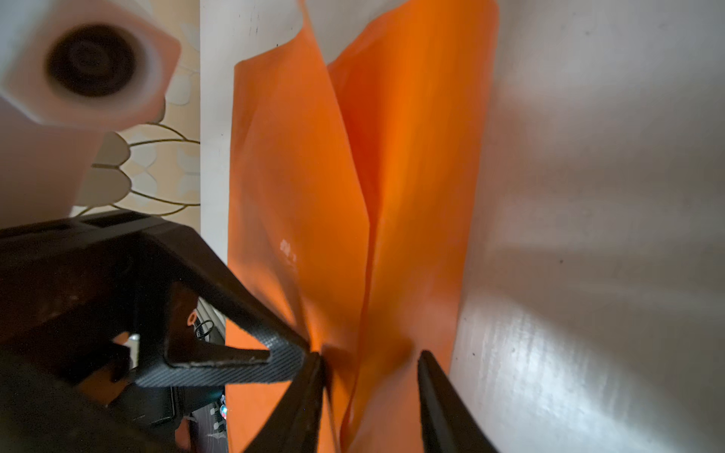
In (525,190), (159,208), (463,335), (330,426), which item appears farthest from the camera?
(159,208)

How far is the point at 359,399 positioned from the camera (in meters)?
0.083

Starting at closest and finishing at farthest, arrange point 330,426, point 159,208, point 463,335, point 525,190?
point 330,426 < point 525,190 < point 463,335 < point 159,208

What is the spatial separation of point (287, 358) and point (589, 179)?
0.140m

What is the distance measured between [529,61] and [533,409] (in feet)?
0.460

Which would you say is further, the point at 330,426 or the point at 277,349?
the point at 277,349

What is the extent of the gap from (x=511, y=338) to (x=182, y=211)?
2.358 feet

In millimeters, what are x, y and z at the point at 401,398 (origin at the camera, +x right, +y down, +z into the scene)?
(12, 62, 95)

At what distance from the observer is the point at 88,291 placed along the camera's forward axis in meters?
0.103

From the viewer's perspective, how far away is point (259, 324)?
11.5 centimetres

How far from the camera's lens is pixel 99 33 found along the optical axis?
72mm

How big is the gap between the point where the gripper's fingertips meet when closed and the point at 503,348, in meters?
0.069

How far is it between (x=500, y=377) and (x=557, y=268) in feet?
0.186

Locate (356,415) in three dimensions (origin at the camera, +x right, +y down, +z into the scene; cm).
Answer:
(-0.5, 6.0, 8.3)

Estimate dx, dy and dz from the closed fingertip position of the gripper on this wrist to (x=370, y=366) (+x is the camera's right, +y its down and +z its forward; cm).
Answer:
(0.1, -0.6, -1.1)

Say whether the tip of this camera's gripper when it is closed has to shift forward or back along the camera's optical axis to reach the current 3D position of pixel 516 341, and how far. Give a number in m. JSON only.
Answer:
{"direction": "forward", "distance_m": 0.021}

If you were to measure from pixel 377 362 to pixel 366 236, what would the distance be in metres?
0.040

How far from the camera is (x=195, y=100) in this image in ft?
1.952

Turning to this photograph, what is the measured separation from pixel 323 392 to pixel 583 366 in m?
0.101

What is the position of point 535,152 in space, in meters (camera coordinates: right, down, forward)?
(0.069, -0.027, 0.106)

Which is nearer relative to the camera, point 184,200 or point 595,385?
point 595,385

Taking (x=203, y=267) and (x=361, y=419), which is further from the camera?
(x=203, y=267)

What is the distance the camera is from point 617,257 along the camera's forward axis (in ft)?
0.298

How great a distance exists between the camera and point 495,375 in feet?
0.403

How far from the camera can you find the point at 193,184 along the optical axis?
616mm

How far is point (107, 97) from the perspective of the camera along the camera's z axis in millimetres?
83

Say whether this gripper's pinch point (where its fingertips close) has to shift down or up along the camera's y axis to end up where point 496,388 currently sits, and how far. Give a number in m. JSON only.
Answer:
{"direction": "down", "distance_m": 0.026}
